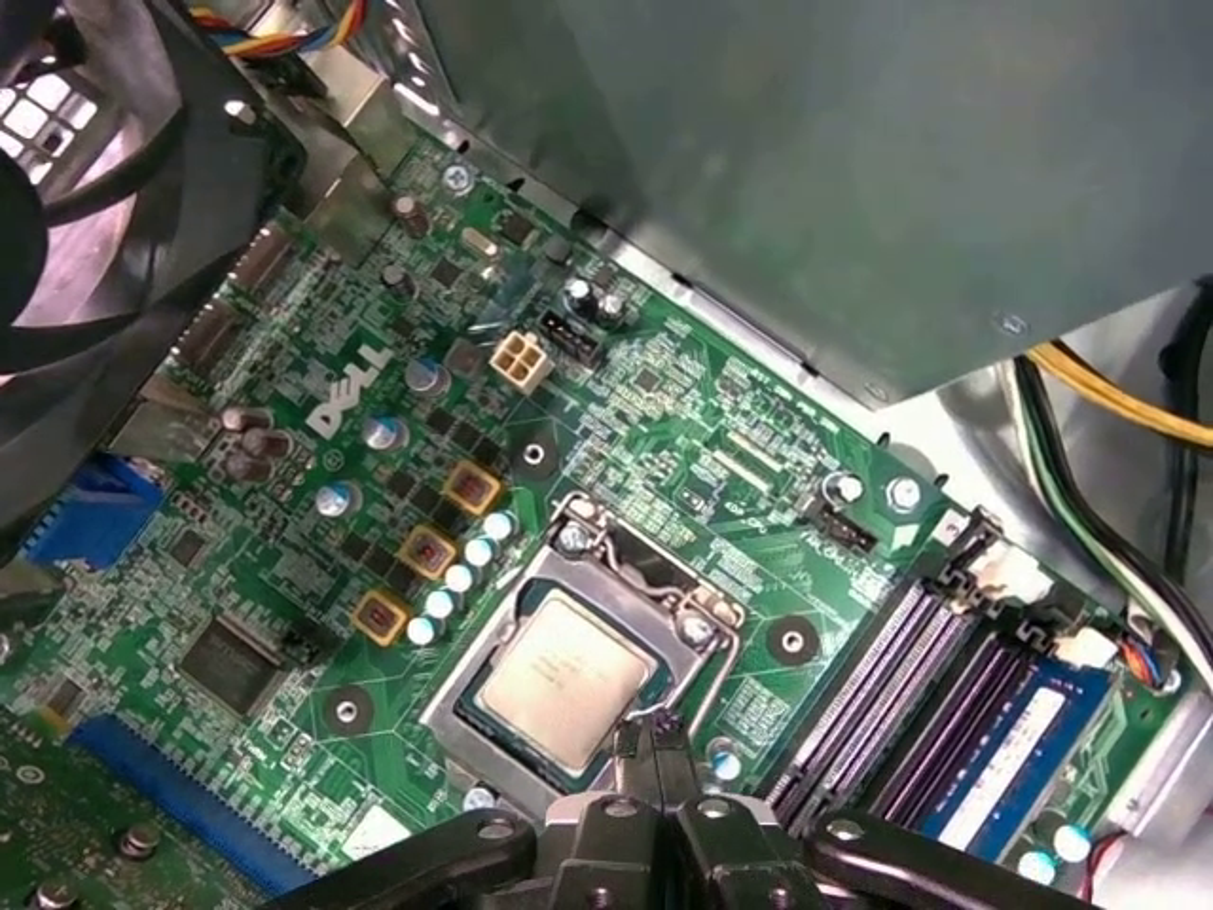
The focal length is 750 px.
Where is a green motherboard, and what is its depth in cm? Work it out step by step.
Pixel: (251, 639)
Edges: (289, 851), (664, 297)
Apparent size = sqrt((664 - 289)**2 + (851 - 297)**2) = 669 px
Physical size ~ 16.0 cm
Depth = focal length * physical size / apparent size = 750 * 16.0 / 669 = 17.9 cm
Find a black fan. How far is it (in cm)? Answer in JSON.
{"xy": [116, 260], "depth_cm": 12.8}
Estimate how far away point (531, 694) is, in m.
0.172
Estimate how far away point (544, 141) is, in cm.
16.9
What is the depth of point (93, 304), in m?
0.126
